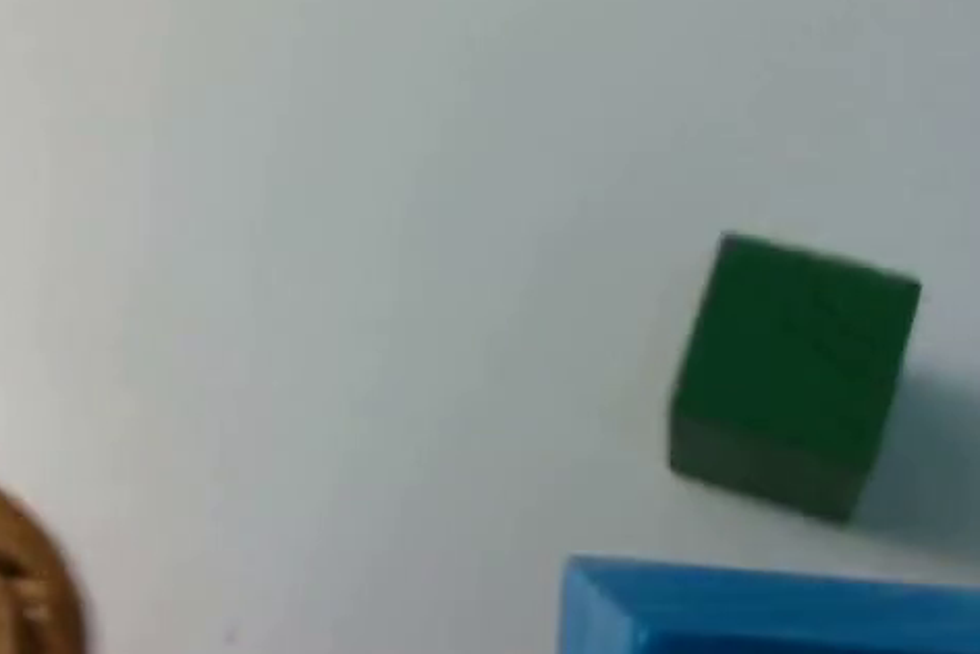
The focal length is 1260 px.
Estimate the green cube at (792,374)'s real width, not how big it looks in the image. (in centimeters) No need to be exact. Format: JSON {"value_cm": 5}
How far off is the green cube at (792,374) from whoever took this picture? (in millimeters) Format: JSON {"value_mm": 309}
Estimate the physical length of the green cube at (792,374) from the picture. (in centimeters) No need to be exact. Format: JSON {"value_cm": 7}
